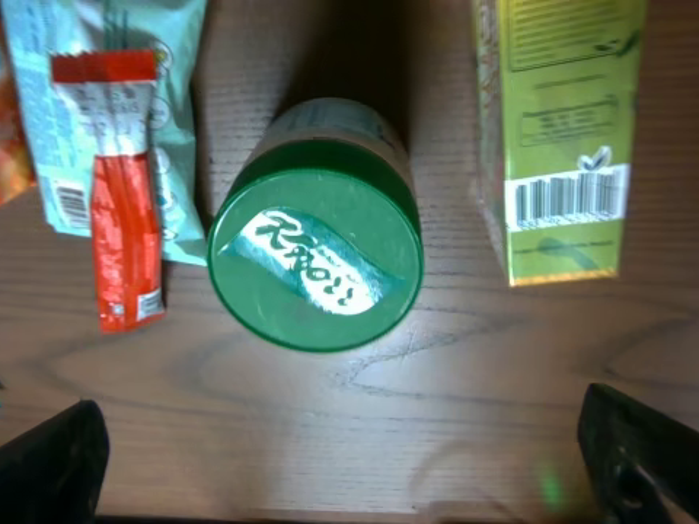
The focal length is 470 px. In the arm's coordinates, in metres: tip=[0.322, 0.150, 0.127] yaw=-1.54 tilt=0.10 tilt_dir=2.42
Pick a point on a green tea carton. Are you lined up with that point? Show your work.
Green tea carton: at (558, 45)
Spot straight below the gripper: (345, 289)
Gap right in the image ≈ 0.058 m
Gap up in the image ≈ 0.065 m
Image right, in the arm's axes = (cos(yaw), sin(yaw)) = (cos(-1.54), sin(-1.54)) = (0.031, -1.000)
Image up, in the arm's axes = (-sin(yaw), cos(yaw)) = (1.000, 0.031)
Move = gap right × image right + gap up × image up = 0.058 × (0.031, -1.000) + 0.065 × (1.000, 0.031) = (0.067, -0.056) m
Goal = tip + move = (0.322, 0.150) + (0.067, -0.056) = (0.389, 0.094) m
Length of the move = √(0.067² + (-0.056)²) = 0.087 m
Lined up (within 0.02 m)? 0.087 ≥ 0.02, so no
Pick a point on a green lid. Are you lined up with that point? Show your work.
Green lid: at (315, 253)
Spot straight below the gripper: (345, 289)
Gap right in the image ≈ -0.009 m
Gap up in the image ≈ 0.011 m
Image right, in the arm's axes = (cos(yaw), sin(yaw)) = (cos(-1.54), sin(-1.54)) = (0.031, -1.000)
Image up, in the arm's axes = (-sin(yaw), cos(yaw)) = (1.000, 0.031)
Move = gap right × image right + gap up × image up = -0.009 × (0.031, -1.000) + 0.011 × (1.000, 0.031) = (0.011, 0.009) m
Goal = tip + move = (0.322, 0.150) + (0.011, 0.009) = (0.333, 0.159) m
Length of the move = √(0.011² + 0.009²) = 0.014 m
Lined up (within 0.02 m)? 0.014 < 0.02, so yes
